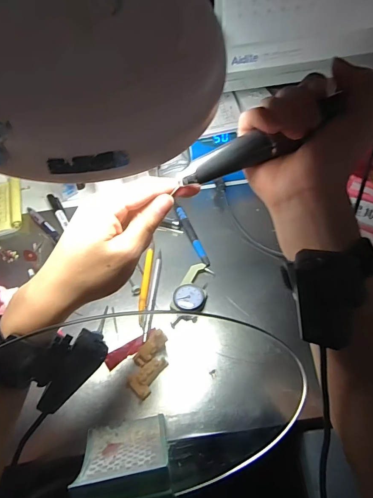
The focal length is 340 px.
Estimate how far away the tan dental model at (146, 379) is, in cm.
36.2
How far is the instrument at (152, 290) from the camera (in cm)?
43.0
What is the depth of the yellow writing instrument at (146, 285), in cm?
44.1
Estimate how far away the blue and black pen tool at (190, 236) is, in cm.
49.3
